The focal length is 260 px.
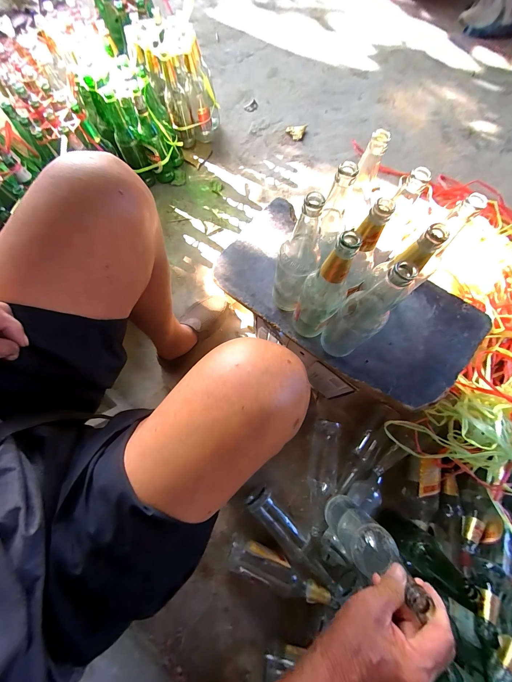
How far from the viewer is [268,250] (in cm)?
60.6

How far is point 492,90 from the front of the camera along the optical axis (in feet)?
4.052

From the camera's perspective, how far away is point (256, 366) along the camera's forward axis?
22.1 cm

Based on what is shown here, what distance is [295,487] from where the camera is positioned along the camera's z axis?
26.82 inches

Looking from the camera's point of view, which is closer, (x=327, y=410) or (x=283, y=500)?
(x=283, y=500)

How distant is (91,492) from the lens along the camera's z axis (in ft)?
0.826

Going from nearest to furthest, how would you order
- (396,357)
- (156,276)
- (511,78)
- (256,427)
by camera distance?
(256,427) → (156,276) → (396,357) → (511,78)

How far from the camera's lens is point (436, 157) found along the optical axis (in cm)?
105.5

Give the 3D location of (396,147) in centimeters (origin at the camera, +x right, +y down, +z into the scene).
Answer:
(60.2, -83.1, 112.1)

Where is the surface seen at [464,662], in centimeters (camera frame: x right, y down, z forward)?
(42.1, 64.8, 52.8)

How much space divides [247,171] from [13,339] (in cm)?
96.3

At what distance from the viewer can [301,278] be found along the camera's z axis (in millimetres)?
427

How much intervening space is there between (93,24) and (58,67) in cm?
19.9

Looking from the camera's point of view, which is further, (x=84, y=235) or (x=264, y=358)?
(x=84, y=235)

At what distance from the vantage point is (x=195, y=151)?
1.013 metres

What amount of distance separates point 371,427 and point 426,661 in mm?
468

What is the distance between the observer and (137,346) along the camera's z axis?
76.0 cm

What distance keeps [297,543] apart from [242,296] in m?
0.583

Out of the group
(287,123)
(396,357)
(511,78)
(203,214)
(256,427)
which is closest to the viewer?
(256,427)

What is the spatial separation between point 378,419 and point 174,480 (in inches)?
24.27

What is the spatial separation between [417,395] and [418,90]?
147.4 cm

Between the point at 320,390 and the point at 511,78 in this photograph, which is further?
the point at 511,78

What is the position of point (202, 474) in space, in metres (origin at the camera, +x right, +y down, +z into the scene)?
(-0.043, 0.108, 0.211)
